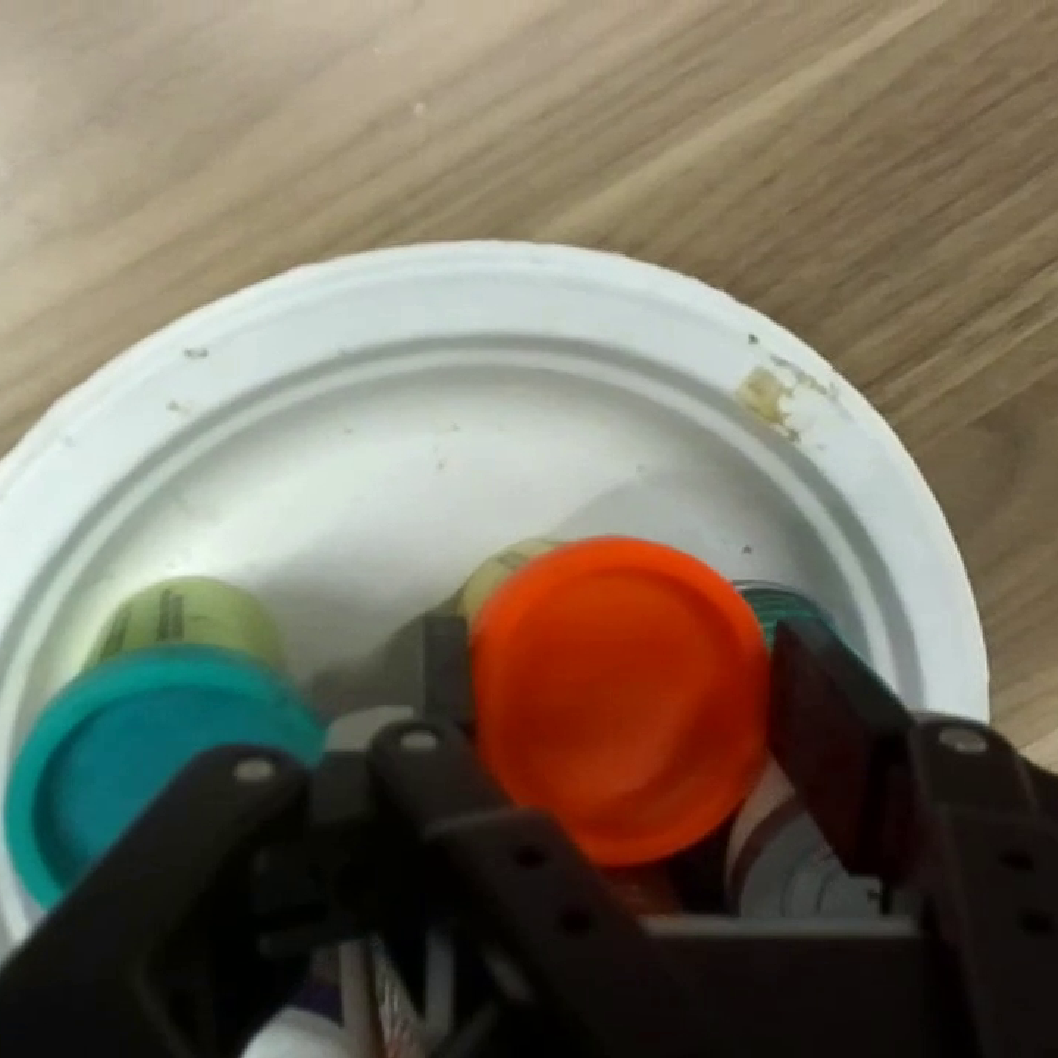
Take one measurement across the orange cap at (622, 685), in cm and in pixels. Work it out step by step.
True size ≈ 5.1 cm
Edges: (614, 536), (632, 868)
Size in the image = √((632 - 614)² + (868 - 536)²) = 332 px
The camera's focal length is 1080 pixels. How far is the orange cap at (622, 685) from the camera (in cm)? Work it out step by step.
Distance = focal length × true size / size in the image = 1080 × 5.1 / 332 = 16.6 cm
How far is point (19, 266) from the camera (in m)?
0.192
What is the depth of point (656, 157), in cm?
20.1
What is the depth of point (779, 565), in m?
0.218
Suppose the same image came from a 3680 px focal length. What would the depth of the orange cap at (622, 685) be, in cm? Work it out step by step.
Distance = focal length × true size / size in the image = 3680 × 5.1 / 332 = 56.5 cm
